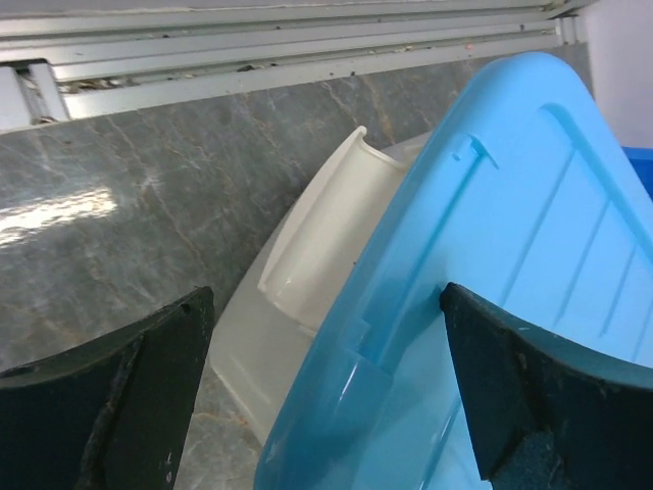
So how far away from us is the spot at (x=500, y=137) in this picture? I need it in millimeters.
approx. 152 millimeters

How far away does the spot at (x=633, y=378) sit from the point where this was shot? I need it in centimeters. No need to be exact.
approx. 7 centimeters

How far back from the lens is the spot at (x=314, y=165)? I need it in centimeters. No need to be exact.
approx. 32 centimeters

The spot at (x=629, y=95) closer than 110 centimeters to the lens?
yes

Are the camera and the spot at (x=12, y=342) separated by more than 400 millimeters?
no

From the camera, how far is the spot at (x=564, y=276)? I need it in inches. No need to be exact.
approx. 7 inches

